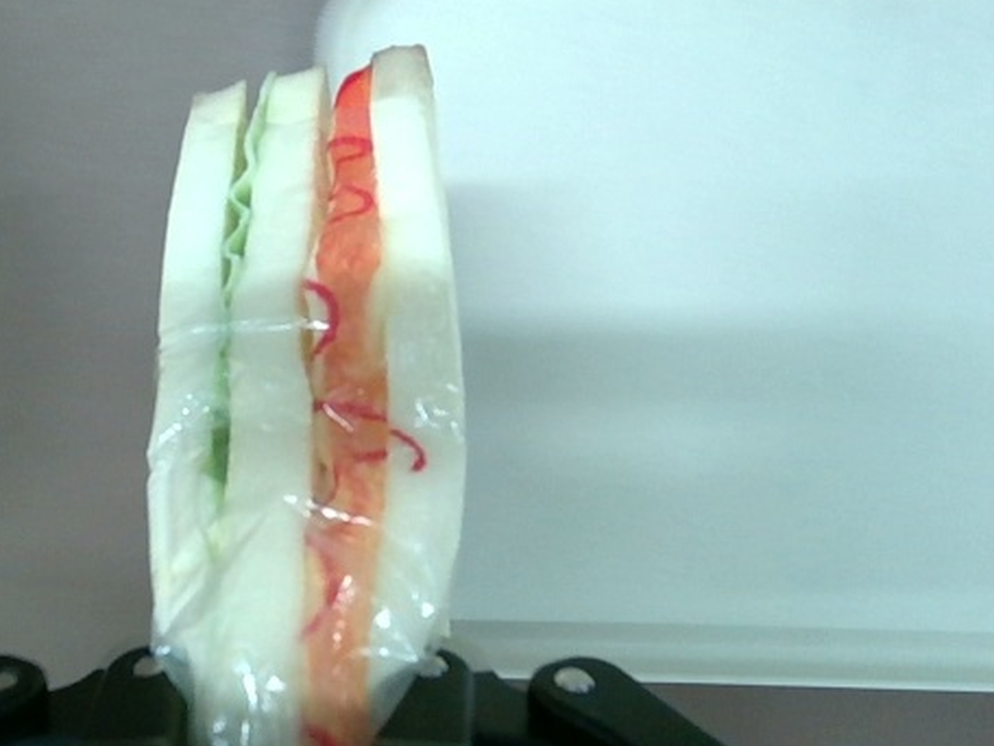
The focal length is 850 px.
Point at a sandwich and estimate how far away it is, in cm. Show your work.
Position in the image: (306, 472)
Edge pixels: (151, 443), (463, 443)
Size in the image = 463 - 151 = 312 px
Physical size ≈ 4.6 cm
Depth = focal length * physical size / size in the image = 850 * 4.6 / 312 = 12.5 cm
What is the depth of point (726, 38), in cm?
29.2
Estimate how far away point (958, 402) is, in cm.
31.0
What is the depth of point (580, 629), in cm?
32.9
